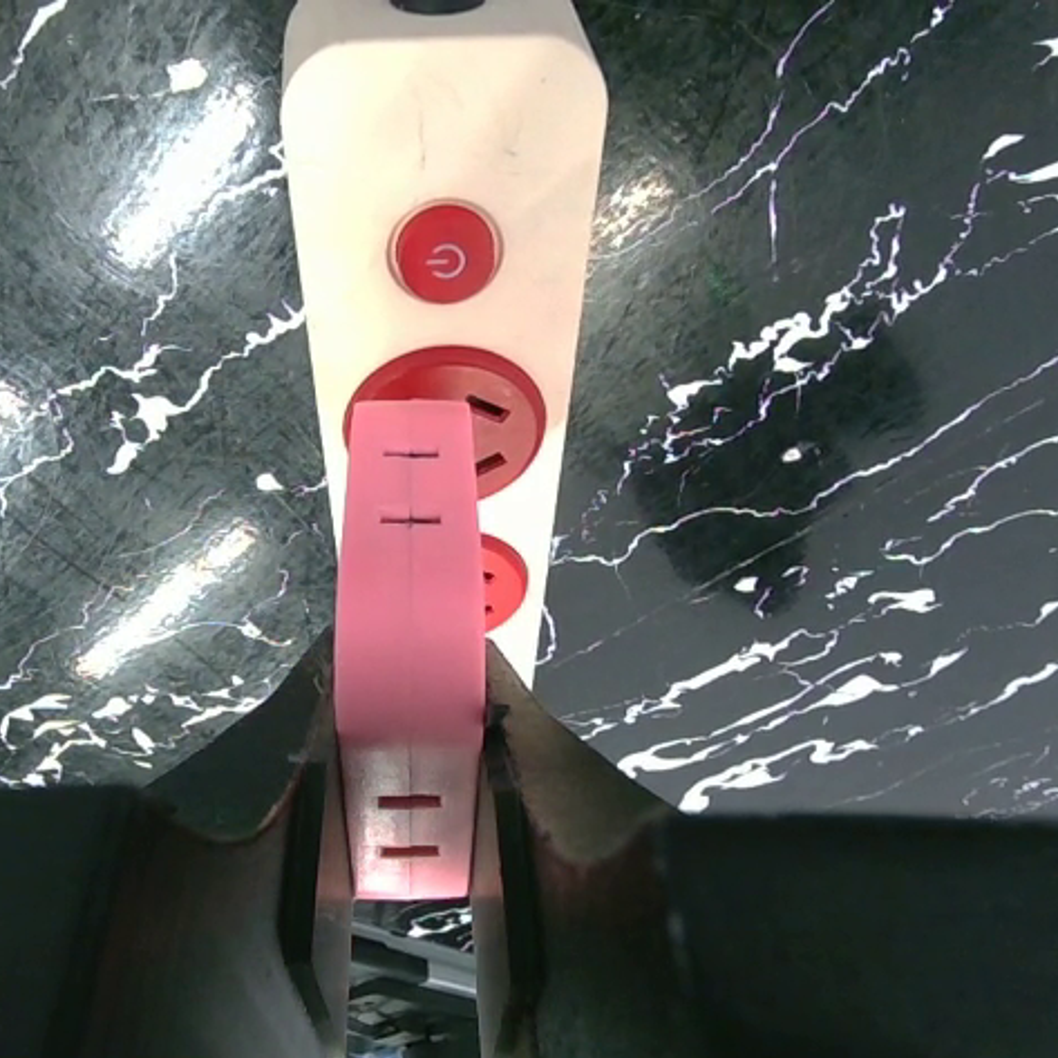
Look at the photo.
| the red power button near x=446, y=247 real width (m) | 0.016 |
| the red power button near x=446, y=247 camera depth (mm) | 132 |
